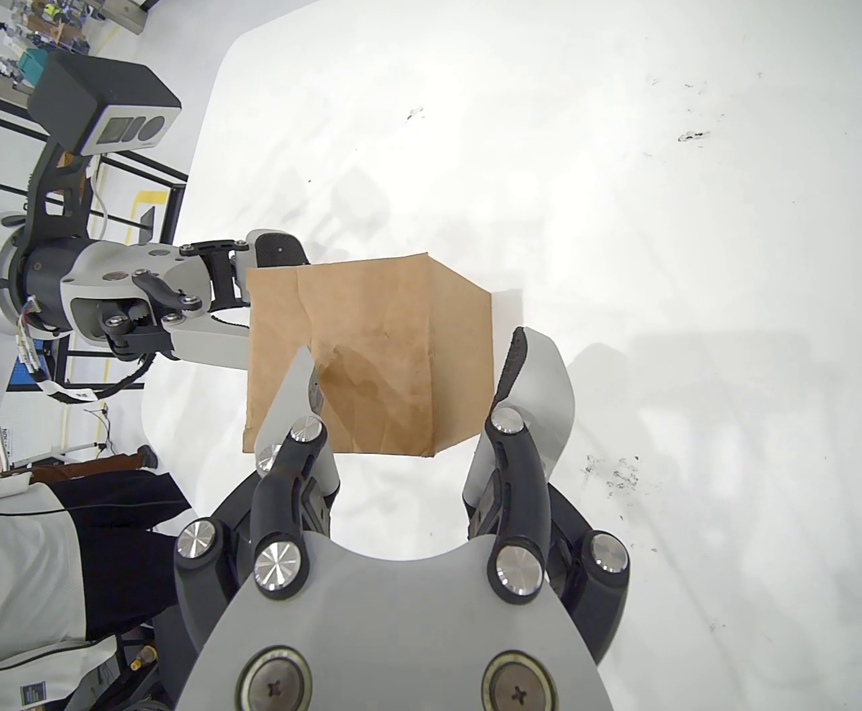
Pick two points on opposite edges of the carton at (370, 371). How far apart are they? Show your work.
Actual span ~ 7.5 cm
Edges: (369, 453), (373, 259)
Span in pixels = sqrt((373 - 369)**2 + (453 - 259)**2) = 194 px
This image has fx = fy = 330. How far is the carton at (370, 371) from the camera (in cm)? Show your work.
Distance = focal length * actual span / span in pixels = 330 * 7.5 / 194 = 12.8 cm
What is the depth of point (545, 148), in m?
0.18
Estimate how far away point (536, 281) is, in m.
0.18
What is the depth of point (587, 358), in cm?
16.4
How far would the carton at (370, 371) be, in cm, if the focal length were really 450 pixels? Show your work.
Distance = focal length * actual span / span in pixels = 450 * 7.5 / 194 = 17.4 cm
